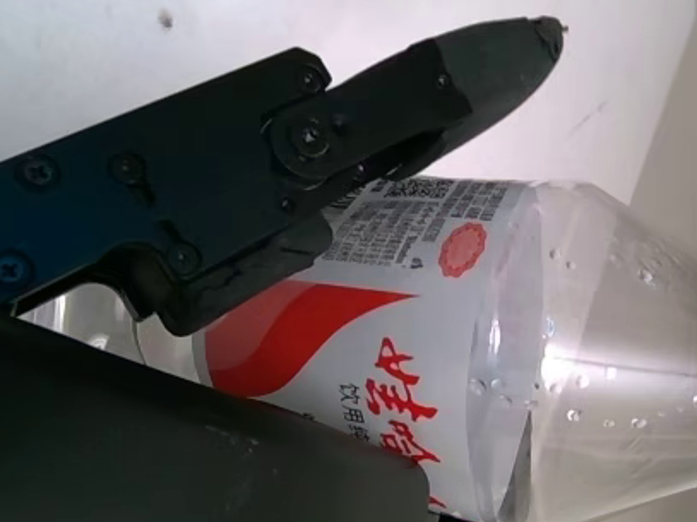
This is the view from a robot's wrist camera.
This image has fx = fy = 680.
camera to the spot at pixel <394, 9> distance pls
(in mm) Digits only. 269
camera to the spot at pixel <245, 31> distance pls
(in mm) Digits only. 203
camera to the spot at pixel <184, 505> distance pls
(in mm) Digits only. 63
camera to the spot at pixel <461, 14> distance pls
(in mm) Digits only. 319
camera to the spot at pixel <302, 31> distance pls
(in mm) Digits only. 224
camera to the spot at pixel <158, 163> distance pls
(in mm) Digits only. 78
